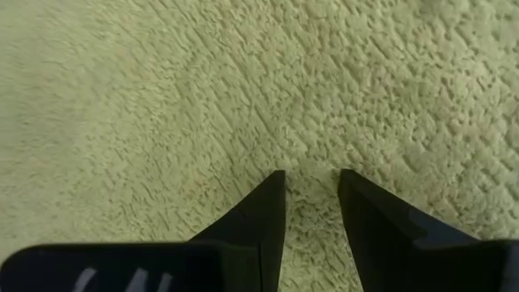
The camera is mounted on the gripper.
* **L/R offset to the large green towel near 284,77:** Left 1 cm.
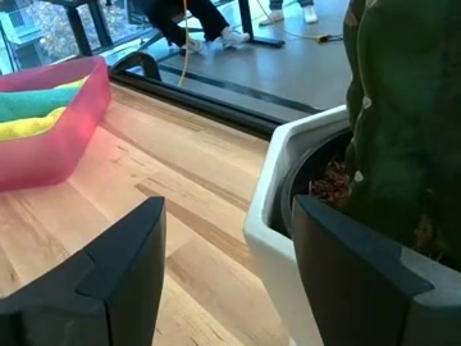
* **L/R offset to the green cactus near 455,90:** Right 6 cm.
